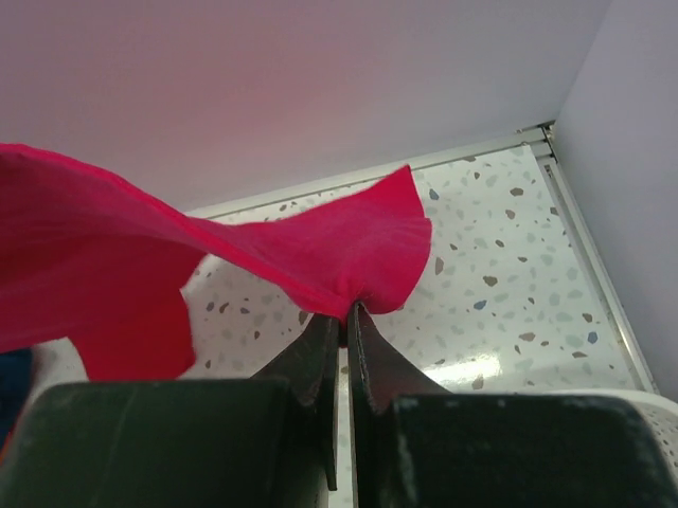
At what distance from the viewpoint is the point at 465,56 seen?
1.697 ft

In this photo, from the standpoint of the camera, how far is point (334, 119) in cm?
58.0

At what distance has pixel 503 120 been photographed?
64.5cm

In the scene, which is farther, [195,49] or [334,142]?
[334,142]

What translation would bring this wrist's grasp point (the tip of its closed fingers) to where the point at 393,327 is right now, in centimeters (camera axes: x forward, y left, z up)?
(43.4, -6.6, -7.6)

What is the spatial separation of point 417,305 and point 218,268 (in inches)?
12.41

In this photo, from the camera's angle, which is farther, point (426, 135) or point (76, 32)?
point (426, 135)

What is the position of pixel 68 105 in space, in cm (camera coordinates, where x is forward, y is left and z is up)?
(48.0, 32.5, 18.1)

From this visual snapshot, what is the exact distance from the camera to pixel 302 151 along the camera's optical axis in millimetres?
633

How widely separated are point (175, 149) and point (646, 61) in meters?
0.584

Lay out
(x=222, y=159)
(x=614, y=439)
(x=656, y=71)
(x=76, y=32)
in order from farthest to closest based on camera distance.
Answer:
(x=222, y=159)
(x=656, y=71)
(x=76, y=32)
(x=614, y=439)

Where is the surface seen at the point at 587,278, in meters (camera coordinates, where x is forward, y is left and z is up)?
(0.569, -0.330, -0.025)

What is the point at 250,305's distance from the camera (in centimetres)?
62.9

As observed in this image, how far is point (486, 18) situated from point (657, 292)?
387 mm

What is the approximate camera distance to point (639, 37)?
1.472ft

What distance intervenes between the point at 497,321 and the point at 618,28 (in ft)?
1.245

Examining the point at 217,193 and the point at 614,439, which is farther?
the point at 217,193

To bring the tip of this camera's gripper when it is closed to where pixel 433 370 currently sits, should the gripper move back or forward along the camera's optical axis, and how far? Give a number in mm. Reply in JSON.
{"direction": "forward", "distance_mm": 405}

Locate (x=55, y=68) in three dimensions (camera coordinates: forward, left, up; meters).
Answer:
(0.435, 0.308, 0.203)

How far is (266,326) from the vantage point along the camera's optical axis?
2.011 feet

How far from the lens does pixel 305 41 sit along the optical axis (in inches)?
18.09

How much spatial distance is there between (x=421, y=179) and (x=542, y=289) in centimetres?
24.4

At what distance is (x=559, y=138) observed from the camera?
66.4cm

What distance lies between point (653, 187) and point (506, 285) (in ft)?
0.673

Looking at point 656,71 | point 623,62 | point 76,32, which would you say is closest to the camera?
point 76,32

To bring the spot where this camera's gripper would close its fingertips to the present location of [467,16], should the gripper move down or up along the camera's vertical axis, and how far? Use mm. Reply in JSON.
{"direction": "up", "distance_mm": 293}

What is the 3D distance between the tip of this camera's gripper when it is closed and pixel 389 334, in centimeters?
44.4
